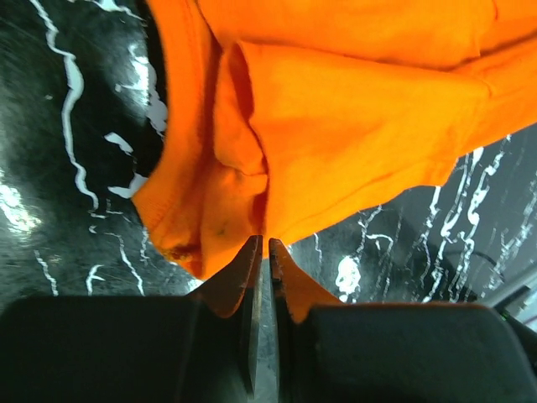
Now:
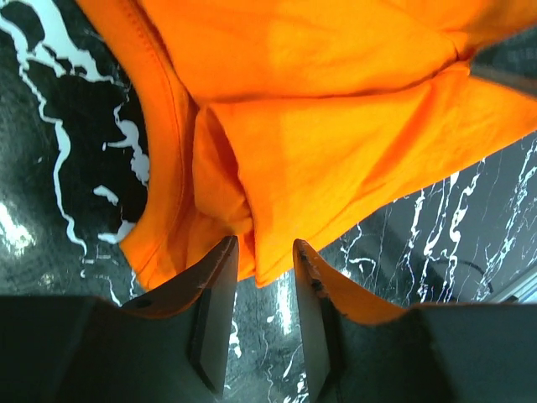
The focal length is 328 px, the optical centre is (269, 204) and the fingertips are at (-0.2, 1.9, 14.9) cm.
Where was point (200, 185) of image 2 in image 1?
[222, 134]
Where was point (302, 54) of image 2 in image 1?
[333, 0]
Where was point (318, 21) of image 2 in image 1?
out of view
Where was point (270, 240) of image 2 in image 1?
[282, 204]
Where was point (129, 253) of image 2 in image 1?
[142, 210]
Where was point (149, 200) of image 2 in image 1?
[165, 149]
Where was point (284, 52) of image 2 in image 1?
out of view
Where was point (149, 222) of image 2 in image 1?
[164, 175]
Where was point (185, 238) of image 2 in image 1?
[201, 195]
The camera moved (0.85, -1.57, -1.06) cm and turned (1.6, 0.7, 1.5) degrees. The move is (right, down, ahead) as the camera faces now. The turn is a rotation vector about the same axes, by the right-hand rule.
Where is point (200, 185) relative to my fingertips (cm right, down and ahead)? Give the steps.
Same point in image 1: (222, 134)
Lens distortion: small
Corrected for the turn = (222, 134) rotated by (-1.6, -0.7, -1.5) degrees = (216, 145)
Parallax in y = 145 - 185 = -40 px
Pixels from centre = 145 - 204 = -59 px
Depth = (focal length × move down - pixels from centre × move ahead) / parallax = (328 × (-1.57) - (-59) × (-1.06)) / (-40) = (-514.96 - 62.54) / (-40) = -577.5 / (-40) = 14.4 cm
Right of the camera = (x - centre x) × depth / focal length = (200 - 269) × 14.4 / 328 = -3.0 cm
Down from the camera = (y - centre y) × depth / focal length = (185 - 204) × 14.4 / 328 = -0.8 cm
Offset = (right, down, depth) - fingertips = (-3.0, -0.8, 14.4) - (-0.2, 1.9, 14.9) = (-2.8, -2.7, -0.5) cm
Is that point where the fingertips would close? no
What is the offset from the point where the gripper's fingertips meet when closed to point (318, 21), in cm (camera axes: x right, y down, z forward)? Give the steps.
Same point in image 1: out of view, so can't triangulate
Estimated depth ≈ 14.9 cm
Right of the camera = (x - centre x) × depth / focal length = (318 - 269) × 14.9 / 328 = 2.2 cm
Down from the camera = (y - centre y) × depth / focal length = (21 - 204) × 14.9 / 328 = -8.3 cm
Offset = (right, down, depth) - fingertips = (2.2, -8.3, 14.9) - (-0.2, 1.9, 14.9) = (2.4, -10.2, 0.0) cm
Is that point where the fingertips would close? no
